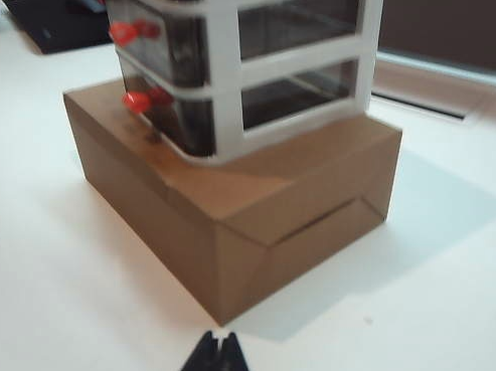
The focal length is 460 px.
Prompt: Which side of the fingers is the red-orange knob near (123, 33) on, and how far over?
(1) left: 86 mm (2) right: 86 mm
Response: 1

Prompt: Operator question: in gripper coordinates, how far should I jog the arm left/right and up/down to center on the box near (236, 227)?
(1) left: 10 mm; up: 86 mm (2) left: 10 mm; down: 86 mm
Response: 2

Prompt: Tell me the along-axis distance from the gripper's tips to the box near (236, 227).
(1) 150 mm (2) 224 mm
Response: 1

